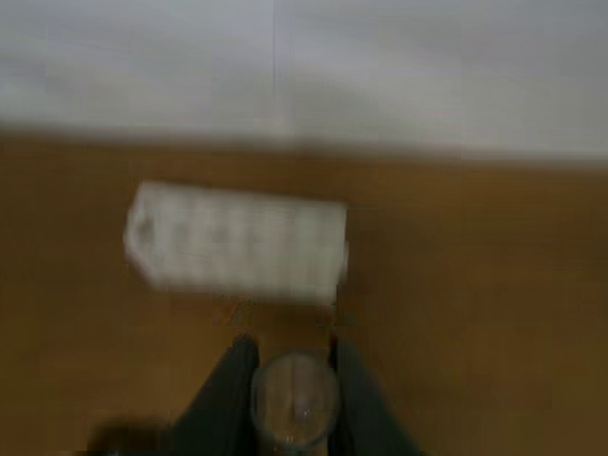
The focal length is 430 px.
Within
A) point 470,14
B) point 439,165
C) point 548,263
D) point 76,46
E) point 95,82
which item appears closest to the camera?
point 470,14

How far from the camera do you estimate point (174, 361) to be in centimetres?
38.8

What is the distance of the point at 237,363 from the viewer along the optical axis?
85 mm

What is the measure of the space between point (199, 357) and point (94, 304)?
4.72 inches

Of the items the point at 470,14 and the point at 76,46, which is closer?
the point at 470,14

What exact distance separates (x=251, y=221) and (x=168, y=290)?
0.128 metres

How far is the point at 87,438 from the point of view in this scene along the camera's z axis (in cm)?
35.3

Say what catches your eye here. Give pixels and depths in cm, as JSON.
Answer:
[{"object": "rack", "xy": [237, 248], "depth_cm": 35.0}]

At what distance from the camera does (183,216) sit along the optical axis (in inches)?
14.21

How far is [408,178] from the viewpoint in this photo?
1.646 feet

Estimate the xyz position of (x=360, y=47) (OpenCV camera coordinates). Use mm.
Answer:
(49, -159, 374)

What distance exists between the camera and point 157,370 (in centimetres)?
38.3

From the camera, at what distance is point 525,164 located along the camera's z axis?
506mm

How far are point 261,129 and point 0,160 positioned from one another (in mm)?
313

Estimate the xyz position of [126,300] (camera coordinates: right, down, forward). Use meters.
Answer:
(-0.175, 0.072, 0.414)

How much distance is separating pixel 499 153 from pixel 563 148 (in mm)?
68

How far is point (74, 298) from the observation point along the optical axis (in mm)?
413

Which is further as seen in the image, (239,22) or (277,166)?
(277,166)
